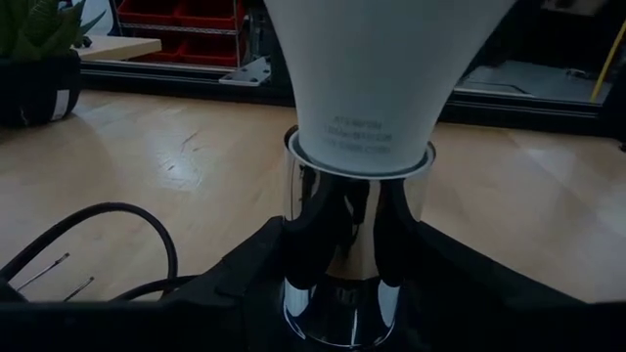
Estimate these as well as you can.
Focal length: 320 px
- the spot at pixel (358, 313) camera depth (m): 0.101
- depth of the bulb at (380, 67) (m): 0.070
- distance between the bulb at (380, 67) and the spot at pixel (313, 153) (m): 0.029
